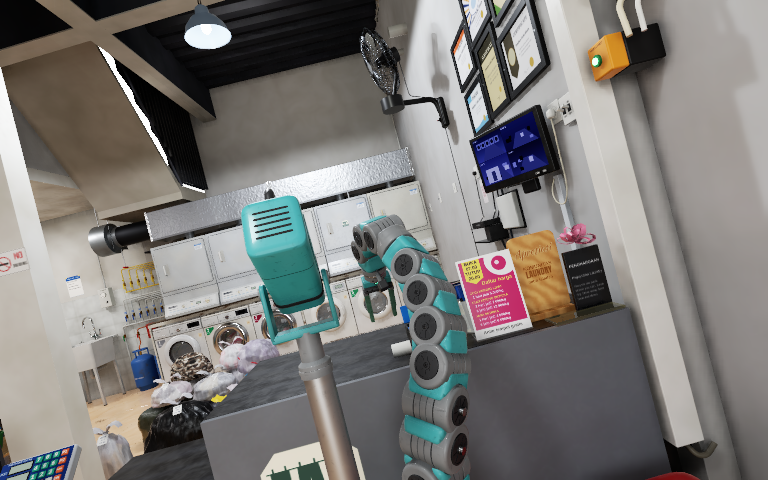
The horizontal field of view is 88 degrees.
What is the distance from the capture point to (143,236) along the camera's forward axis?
5322 mm

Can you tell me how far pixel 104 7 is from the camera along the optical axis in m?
3.369

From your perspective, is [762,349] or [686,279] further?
[686,279]

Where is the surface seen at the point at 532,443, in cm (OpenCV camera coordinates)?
(39.7, 54.3, 106.5)

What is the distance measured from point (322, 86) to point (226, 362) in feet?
13.797

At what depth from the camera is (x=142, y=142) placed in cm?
471.3

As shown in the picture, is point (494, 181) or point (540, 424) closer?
point (540, 424)

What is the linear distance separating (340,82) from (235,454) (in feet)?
19.170

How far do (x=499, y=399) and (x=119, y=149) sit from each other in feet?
17.151

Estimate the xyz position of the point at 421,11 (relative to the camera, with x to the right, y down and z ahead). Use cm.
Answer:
(28.4, -173.2, 302.5)

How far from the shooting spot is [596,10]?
3.548 feet

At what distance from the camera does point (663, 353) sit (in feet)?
3.443

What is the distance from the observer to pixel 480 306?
1132 millimetres

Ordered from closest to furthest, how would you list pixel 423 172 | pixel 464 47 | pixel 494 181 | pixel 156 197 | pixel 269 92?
pixel 494 181 < pixel 464 47 < pixel 423 172 < pixel 156 197 < pixel 269 92

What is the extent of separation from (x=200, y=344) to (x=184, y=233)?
4.841ft

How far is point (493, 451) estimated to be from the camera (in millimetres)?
1062

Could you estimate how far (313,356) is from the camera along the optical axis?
2.242 feet

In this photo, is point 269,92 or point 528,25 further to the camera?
point 269,92

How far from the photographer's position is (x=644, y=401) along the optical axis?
1.077 metres

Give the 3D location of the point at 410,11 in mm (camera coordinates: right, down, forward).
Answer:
(223, -1923, 3358)

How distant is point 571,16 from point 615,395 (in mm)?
1017

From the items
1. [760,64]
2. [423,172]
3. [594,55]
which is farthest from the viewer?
[423,172]

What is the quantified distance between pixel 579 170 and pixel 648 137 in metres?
0.391
